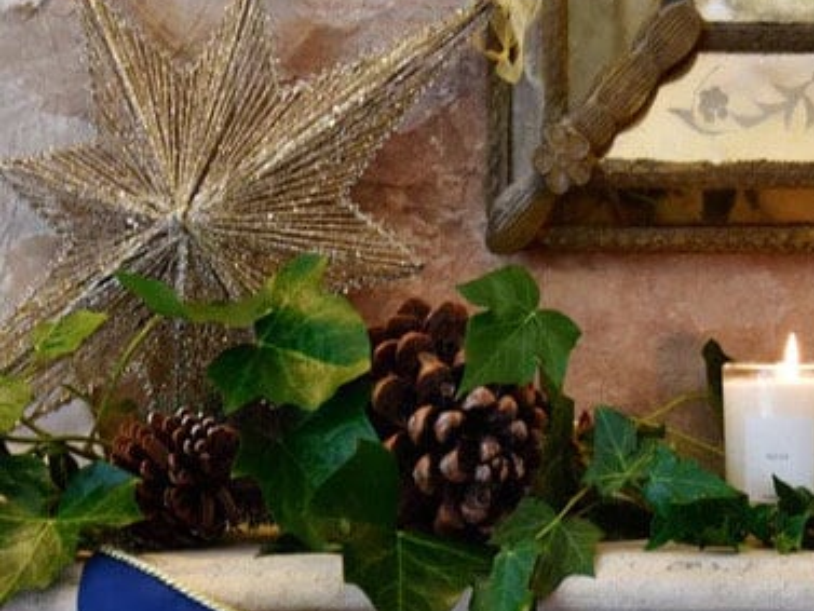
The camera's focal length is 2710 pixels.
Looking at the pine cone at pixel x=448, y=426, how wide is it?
0.08 m.
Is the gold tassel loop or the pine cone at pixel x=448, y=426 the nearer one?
The pine cone.
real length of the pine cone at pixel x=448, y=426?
0.13 m.
